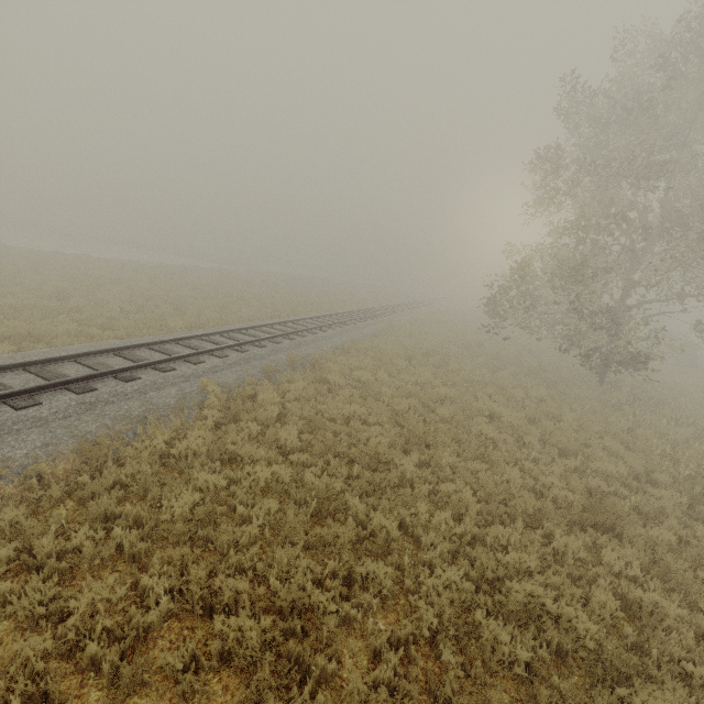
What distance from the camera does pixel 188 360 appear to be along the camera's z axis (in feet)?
35.3

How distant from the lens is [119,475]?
20.2 ft

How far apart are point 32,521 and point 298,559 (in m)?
3.58

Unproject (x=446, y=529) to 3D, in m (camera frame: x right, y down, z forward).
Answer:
(1.64, 3.09, 6.12)

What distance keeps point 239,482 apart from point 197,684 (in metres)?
3.10

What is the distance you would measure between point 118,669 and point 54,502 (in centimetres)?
323

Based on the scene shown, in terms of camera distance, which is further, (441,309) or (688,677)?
(441,309)

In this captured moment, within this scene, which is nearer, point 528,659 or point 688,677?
point 528,659

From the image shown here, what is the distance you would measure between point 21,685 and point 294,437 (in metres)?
5.44

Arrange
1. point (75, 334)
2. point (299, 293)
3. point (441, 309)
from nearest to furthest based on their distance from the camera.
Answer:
point (75, 334)
point (299, 293)
point (441, 309)

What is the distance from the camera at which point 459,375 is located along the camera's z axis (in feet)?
49.0

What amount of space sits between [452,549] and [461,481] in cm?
193

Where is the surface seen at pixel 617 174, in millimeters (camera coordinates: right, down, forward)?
(10660, -7129, 14125)

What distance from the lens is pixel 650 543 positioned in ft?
22.4

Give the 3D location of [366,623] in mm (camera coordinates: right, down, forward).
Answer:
(196, 3575, 4641)

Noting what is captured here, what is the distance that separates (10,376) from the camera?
26.1 ft

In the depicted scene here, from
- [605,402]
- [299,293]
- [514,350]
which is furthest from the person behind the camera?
[299,293]

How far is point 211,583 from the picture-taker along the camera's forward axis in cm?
433

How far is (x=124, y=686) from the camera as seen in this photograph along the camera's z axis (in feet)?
11.4

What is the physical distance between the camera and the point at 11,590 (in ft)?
13.3

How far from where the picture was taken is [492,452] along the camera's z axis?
9.55 meters

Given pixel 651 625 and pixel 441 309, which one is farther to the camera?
pixel 441 309

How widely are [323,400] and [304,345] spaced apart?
207 inches
